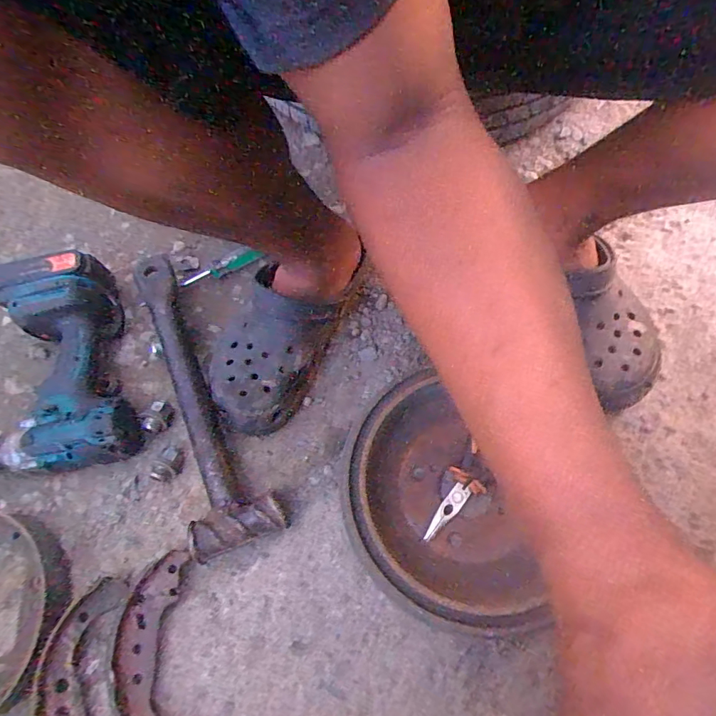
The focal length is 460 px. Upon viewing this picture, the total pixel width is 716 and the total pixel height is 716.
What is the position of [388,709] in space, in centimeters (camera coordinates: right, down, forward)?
(2.7, 30.7, 39.3)

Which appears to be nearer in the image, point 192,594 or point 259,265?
point 192,594

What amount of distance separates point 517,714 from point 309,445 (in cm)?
30.4

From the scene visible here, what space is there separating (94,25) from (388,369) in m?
0.380

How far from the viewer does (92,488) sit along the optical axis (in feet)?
1.596

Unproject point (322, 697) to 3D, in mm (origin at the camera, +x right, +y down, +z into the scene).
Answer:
(-31, 301, 397)

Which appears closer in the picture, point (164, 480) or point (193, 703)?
point (193, 703)

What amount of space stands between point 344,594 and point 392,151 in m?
0.380

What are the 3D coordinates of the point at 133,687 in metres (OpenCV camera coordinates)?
(-0.194, 0.285, 0.384)

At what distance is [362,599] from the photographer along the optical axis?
1.392ft

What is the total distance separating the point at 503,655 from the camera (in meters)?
0.407

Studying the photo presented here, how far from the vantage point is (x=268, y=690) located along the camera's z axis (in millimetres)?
396

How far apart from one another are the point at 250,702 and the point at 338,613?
104mm

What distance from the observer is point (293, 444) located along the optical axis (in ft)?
1.640

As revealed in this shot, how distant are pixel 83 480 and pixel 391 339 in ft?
1.229

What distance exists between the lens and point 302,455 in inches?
19.42

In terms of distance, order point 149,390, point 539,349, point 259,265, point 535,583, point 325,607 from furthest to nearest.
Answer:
point 259,265 > point 149,390 > point 325,607 > point 535,583 > point 539,349

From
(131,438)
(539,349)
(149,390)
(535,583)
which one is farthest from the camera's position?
(149,390)

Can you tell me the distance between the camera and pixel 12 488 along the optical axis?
476 mm

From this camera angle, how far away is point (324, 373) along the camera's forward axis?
527 mm

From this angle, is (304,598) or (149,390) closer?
(304,598)

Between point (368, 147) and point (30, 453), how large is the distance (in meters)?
0.429

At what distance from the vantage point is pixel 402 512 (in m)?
0.451
